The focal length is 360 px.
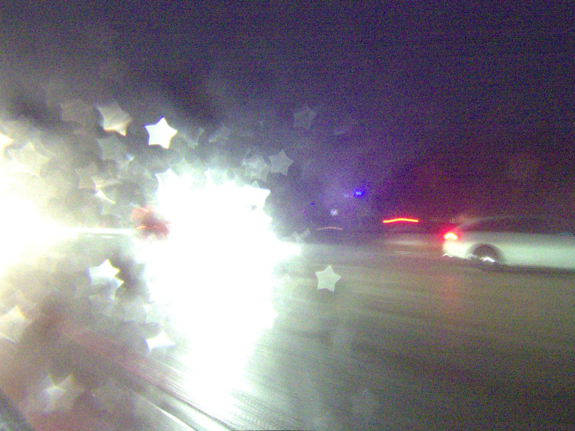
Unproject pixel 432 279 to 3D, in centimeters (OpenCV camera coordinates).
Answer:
(340, 145, 848)

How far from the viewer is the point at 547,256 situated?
28.7 ft

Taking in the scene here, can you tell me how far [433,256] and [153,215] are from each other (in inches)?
2945

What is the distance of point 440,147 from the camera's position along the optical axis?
187 feet

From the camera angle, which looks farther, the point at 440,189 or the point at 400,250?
the point at 440,189

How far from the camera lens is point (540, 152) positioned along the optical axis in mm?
48465

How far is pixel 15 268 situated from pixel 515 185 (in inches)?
1985

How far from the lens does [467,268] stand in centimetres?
984

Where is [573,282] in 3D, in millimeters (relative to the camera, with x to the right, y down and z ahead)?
(6154, 1390, 7900)

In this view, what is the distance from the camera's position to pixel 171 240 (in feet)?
38.6

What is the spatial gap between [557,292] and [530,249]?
89.3 inches

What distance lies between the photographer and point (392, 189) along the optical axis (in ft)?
191

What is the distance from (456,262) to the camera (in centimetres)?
1007

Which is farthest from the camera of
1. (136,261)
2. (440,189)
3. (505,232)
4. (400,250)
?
(440,189)

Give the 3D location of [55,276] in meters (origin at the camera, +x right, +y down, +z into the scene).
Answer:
(-6.58, 1.67, 10.01)

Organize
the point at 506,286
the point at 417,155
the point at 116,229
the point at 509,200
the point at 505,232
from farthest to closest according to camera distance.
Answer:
the point at 417,155 > the point at 509,200 > the point at 116,229 > the point at 505,232 > the point at 506,286

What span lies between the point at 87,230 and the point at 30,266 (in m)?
25.5

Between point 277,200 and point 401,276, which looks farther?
point 277,200

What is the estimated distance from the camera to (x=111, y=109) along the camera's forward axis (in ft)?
4.13

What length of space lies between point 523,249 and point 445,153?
50791mm

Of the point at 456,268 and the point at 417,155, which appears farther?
the point at 417,155

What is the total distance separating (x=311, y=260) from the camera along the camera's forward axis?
41.2 feet

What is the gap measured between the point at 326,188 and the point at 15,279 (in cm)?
6874
